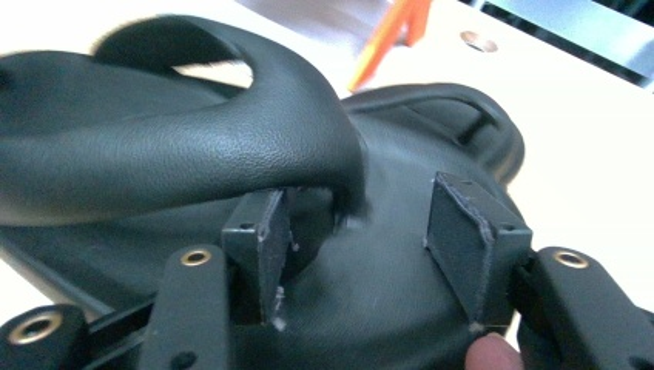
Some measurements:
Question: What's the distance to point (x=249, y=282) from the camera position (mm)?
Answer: ~73mm.

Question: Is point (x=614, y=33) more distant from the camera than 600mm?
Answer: Yes.

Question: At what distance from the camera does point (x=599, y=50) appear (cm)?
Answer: ~123.7cm.

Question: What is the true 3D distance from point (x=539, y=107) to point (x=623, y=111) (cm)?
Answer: ~11.7cm.

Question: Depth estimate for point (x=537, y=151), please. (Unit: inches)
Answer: ~11.0in.

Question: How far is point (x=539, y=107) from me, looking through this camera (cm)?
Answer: ~32.4cm.

